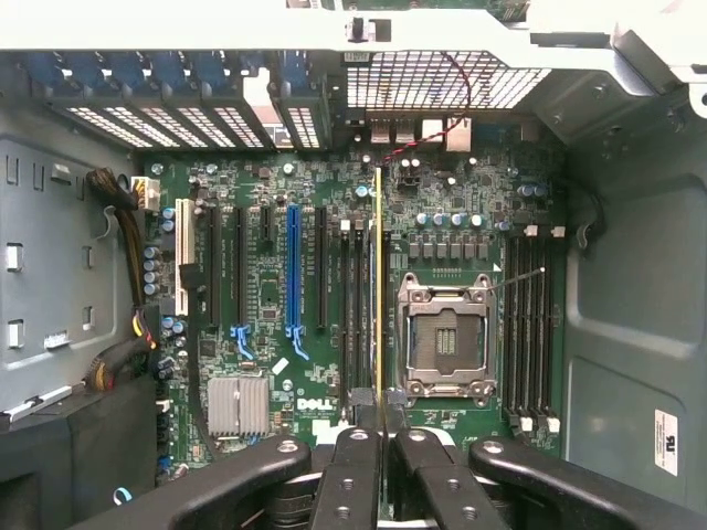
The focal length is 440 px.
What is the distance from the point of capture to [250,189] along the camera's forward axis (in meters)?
0.332

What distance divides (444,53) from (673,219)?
14.8 centimetres

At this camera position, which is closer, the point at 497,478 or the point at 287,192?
the point at 497,478

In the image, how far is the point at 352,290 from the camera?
13.05 inches

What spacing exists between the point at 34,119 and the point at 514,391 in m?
0.355

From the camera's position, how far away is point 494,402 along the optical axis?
1.099 ft

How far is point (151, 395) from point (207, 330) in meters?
0.059

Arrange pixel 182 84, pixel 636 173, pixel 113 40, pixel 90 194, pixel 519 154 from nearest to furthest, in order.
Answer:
pixel 113 40
pixel 182 84
pixel 636 173
pixel 90 194
pixel 519 154

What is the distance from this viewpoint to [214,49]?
0.181m

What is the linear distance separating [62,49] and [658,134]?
0.942 feet

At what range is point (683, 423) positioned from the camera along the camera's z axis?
0.216 metres

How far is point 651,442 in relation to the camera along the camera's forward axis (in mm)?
239

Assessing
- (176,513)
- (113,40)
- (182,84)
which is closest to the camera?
(176,513)

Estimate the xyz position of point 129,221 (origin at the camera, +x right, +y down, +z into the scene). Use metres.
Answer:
(-0.158, -0.035, 0.308)

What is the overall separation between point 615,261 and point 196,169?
0.303 meters

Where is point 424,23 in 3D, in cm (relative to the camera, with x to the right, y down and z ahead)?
(3.0, -10.3, 18.0)

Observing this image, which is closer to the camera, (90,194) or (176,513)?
(176,513)

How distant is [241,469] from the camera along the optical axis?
0.090 metres

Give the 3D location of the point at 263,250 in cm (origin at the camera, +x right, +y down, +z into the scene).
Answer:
(-6.8, -1.6, 33.3)

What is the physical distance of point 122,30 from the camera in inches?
7.04

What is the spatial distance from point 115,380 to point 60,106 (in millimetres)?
165

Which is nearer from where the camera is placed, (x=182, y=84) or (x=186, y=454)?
(x=182, y=84)

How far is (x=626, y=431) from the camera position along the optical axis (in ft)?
0.854
